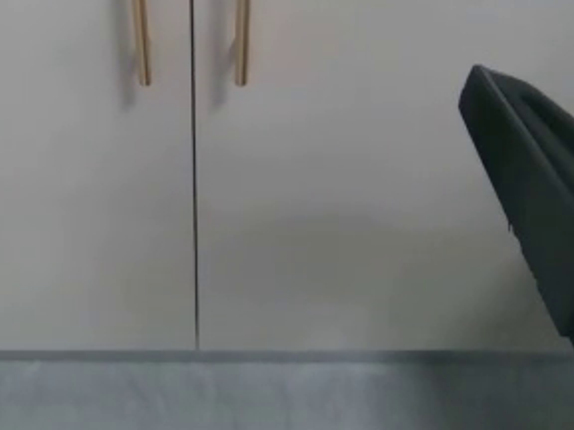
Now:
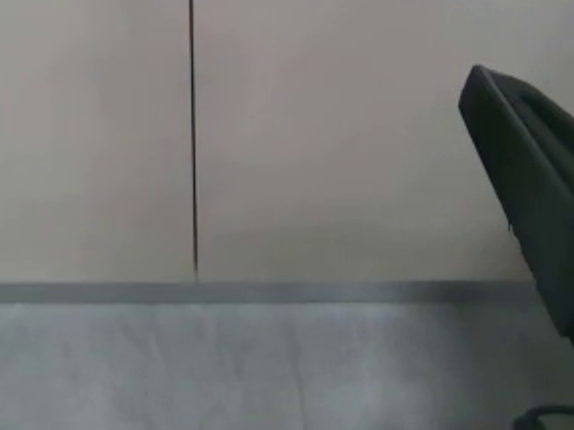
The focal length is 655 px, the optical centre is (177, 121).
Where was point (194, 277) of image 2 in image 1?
[194, 345]
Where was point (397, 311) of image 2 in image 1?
[384, 377]
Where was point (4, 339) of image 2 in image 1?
[25, 395]
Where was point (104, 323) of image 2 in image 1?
[114, 380]
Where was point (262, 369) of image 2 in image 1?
[256, 425]
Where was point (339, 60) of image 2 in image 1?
[322, 180]
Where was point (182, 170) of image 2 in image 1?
[185, 262]
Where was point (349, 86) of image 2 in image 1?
[331, 199]
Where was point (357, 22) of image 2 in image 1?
[337, 152]
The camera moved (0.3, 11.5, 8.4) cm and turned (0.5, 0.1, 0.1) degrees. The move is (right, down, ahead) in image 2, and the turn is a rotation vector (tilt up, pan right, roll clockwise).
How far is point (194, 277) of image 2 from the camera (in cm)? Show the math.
Same point in image 1: (194, 345)
Lens distortion: small
Corrected for the turn = (194, 345) rotated by (-0.5, -0.1, -0.1) degrees = (193, 351)
Disparity in y = 351 - 277 = 74 px
Pixels from centre = 351 - 121 = 230 px
Depth = (focal length · move down - pixels from centre · move ahead) / disparity = (655 · 11.5 - 230 · 8.4) / 74 = (7532.5 - 1932) / 74 = 5600.5 / 74 = 75.7 cm
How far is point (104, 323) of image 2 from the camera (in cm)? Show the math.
Same point in image 1: (114, 380)
Lens distortion: small
Corrected for the turn = (114, 380) rotated by (-0.5, -0.1, -0.1) degrees = (113, 387)
Disparity in y = 387 - 323 = 64 px
Pixels from centre = 387 - 121 = 266 px
Depth = (focal length · move down - pixels from centre · move ahead) / disparity = (655 · 11.5 - 266 · 8.4) / 64 = (7532.5 - 2234.4) / 64 = 5298.1 / 64 = 82.8 cm
